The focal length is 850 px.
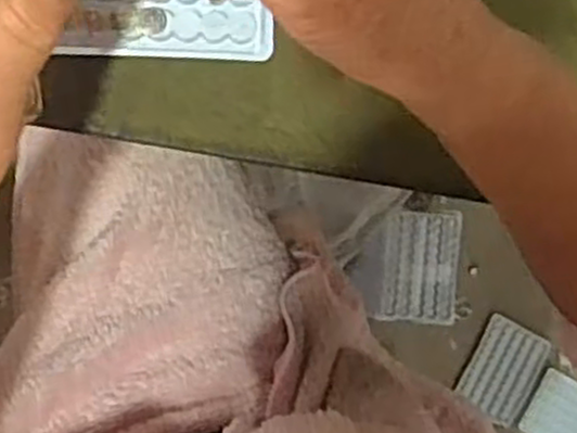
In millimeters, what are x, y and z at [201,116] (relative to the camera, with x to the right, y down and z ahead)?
(-39, -44, 370)

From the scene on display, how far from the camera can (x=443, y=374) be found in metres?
1.142

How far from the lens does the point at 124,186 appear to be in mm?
517

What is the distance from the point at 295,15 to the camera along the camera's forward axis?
0.859ft

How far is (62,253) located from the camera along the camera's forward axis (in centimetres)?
52.4

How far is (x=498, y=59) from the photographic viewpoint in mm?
284

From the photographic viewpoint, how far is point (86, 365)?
47.4cm

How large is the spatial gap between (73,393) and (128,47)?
212mm

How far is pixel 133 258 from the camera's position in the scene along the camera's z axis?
1.646 feet

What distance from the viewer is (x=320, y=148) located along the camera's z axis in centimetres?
38.0

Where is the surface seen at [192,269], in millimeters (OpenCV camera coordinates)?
(-57, 31, 501)

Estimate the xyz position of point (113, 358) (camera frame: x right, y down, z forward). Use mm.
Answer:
(-99, 79, 476)

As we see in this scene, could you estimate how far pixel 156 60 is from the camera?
1.185ft

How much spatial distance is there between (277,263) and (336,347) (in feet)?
0.228
